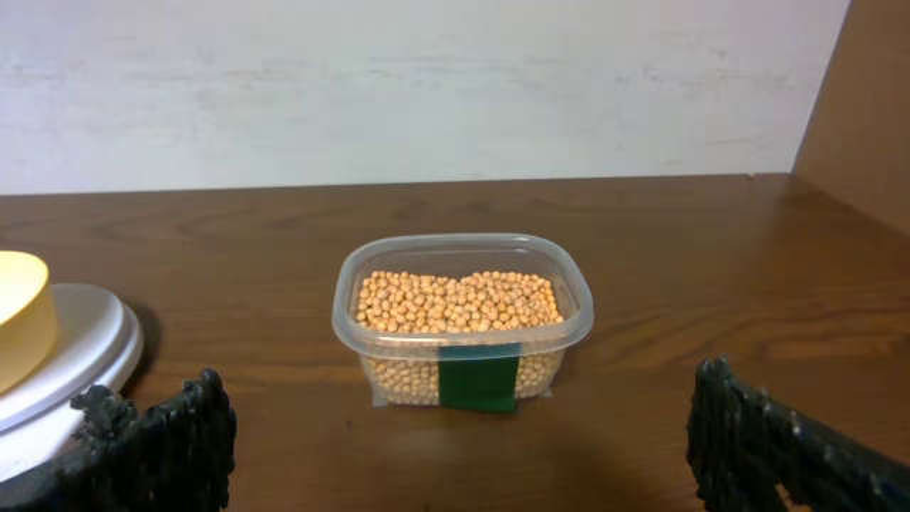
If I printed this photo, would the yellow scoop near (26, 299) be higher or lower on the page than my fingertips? higher
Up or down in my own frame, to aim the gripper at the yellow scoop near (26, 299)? down
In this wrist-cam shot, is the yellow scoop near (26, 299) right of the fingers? nope
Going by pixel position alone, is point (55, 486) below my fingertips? yep
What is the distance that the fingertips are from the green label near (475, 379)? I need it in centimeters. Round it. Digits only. 19
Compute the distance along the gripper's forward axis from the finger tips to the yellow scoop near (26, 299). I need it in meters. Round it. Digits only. 0.15
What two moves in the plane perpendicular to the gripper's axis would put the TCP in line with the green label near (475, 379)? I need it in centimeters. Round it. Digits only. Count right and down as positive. 1, 11
